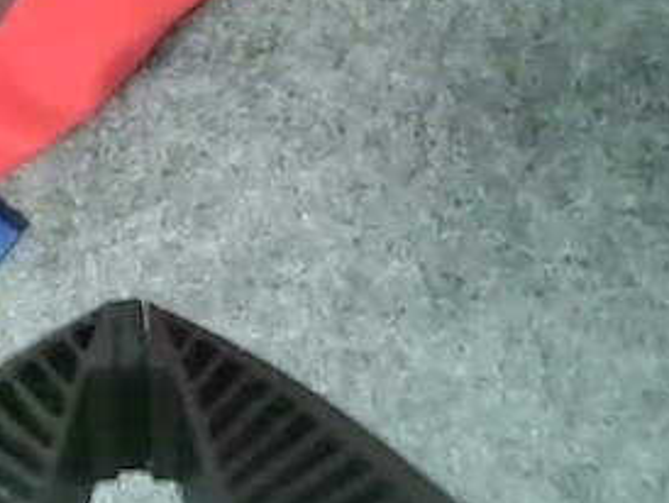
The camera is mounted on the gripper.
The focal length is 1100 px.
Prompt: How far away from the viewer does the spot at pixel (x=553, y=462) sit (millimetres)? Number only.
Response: 240

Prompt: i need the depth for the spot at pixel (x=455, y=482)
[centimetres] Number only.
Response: 24.0

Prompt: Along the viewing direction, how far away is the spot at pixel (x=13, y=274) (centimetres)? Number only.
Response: 24.4

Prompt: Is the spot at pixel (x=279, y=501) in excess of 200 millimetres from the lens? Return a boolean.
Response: False

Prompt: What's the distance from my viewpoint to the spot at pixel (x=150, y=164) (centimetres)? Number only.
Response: 24.1

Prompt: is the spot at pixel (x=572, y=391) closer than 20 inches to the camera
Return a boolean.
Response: True

